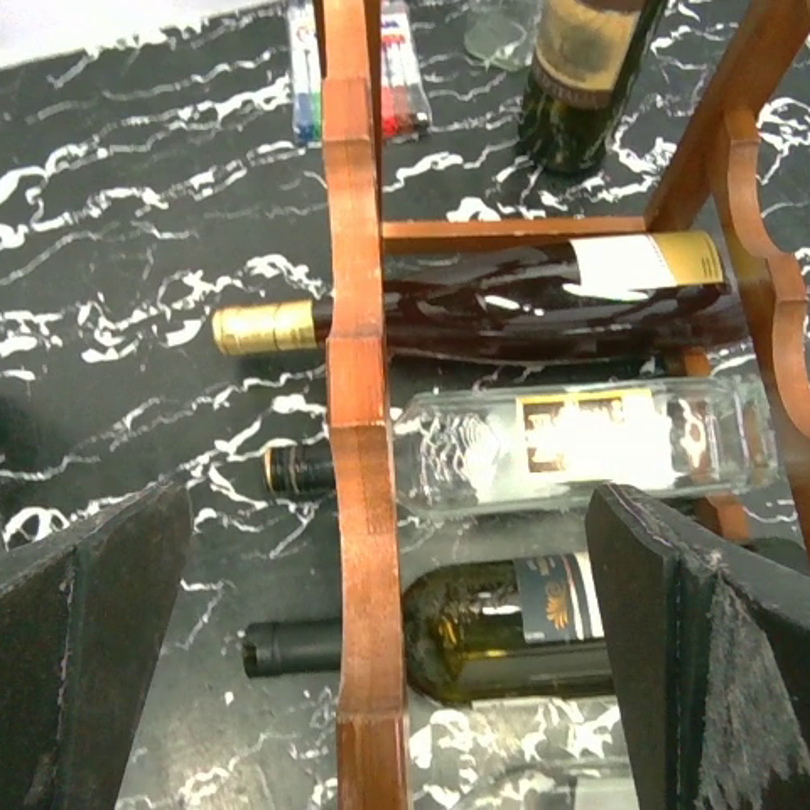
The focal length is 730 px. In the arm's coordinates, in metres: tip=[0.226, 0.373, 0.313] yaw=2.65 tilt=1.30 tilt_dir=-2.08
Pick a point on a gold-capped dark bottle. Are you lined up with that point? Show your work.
Gold-capped dark bottle: pixel (505, 311)
Spot straight below the gripper: (389, 560)
Gap right in the image ≈ 0.067 m
Gap up in the image ≈ 0.188 m
Image right, in the arm's axes = (cos(yaw), sin(yaw)) = (cos(2.65), sin(2.65)) = (-0.882, 0.472)
Image up, in the arm's axes = (-sin(yaw), cos(yaw)) = (-0.472, -0.882)
Move = gap right · image right + gap up · image up = 0.067 · (-0.882, 0.472) + 0.188 · (-0.472, -0.882) = (-0.148, -0.134) m
Goal = tip + move = (0.226, 0.373) + (-0.148, -0.134) = (0.078, 0.239) m
Distance to move = √((-0.148)² + (-0.134)²) = 0.200 m
Lined up (within 0.02 m)? 0.200 ≥ 0.02, so no
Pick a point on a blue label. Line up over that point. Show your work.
Blue label: pixel (545, 599)
Spot straight below the gripper: (389, 560)
Gap right in the image ≈ 0.076 m
Gap up in the image ≈ 0.019 m (as if seen from straight overhead; perspective puts the point's pixel below the landing spot)
Image right, in the arm's axes = (cos(yaw), sin(yaw)) = (cos(2.65), sin(2.65)) = (-0.882, 0.472)
Image up, in the arm's axes = (-sin(yaw), cos(yaw)) = (-0.472, -0.882)
Move = gap right · image right + gap up · image up = 0.076 · (-0.882, 0.472) + 0.019 · (-0.472, -0.882) = (-0.076, 0.019) m
Goal = tip + move = (0.226, 0.373) + (-0.076, 0.019) = (0.150, 0.392) m
Distance to move = √((-0.076)² + 0.019²) = 0.078 m
Lined up before moving (within 0.02 m)? 0.078 ≥ 0.02, so no
